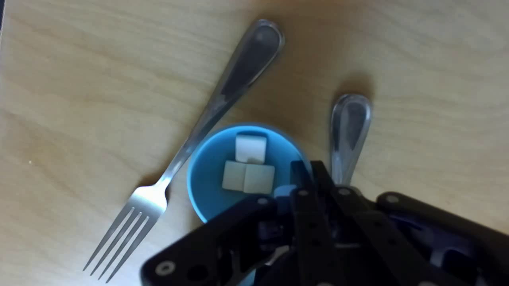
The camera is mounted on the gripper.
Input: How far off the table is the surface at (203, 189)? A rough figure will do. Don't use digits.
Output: Four centimetres
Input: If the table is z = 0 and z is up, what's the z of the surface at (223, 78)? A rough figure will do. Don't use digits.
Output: Zero centimetres
